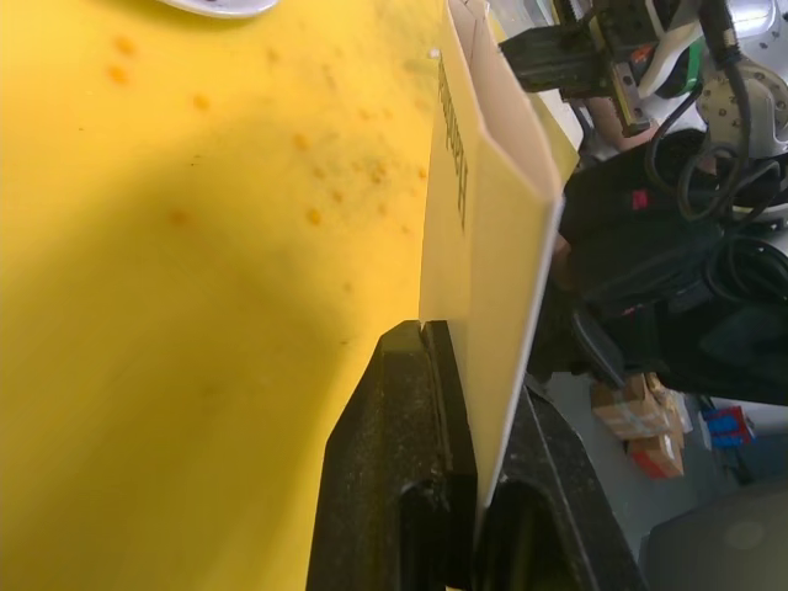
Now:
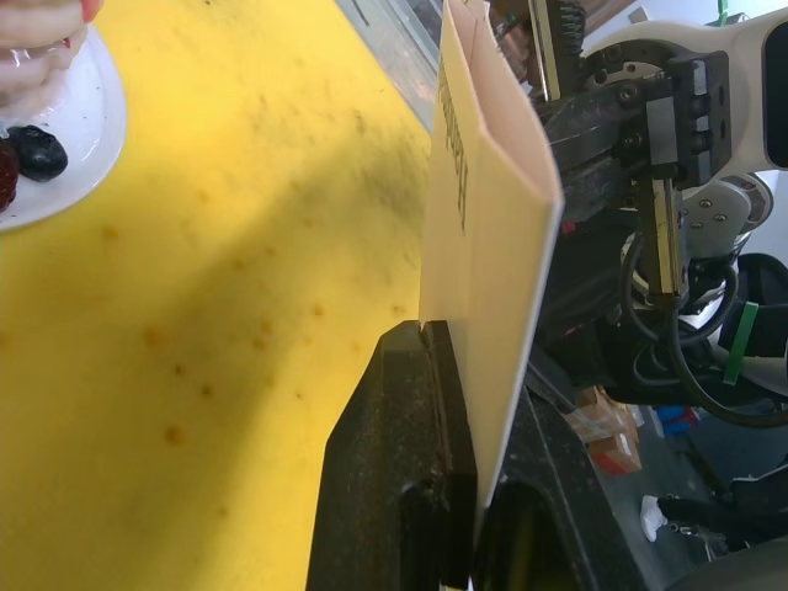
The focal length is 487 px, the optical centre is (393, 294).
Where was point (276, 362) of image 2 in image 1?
[384, 204]
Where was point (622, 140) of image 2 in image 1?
moved
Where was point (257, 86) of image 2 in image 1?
out of view
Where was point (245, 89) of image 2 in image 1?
out of view
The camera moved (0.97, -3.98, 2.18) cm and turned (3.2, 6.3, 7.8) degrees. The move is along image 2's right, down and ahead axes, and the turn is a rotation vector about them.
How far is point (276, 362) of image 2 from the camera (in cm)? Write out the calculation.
Same point in image 1: (384, 204)
Lens distortion: small
Without the rotation = (384, 204) rotated by (-3.2, -6.3, -7.8) degrees = (320, 237)
Disparity in y = 237 - 362 = -125 px
Pixels from centre = 237 - 294 = -57 px
Depth = (focal length × move down - pixels from centre × move ahead) / disparity = (487 × (-3.98) - (-57) × 2.18) / (-125) = (-1938.26 - (-124.26)) / (-125) = -1814 / (-125) = 14.5 cm
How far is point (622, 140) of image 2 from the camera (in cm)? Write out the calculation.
Same point in image 1: it moved, so can't triangulate
Depth by eye ≈ 14.7 cm
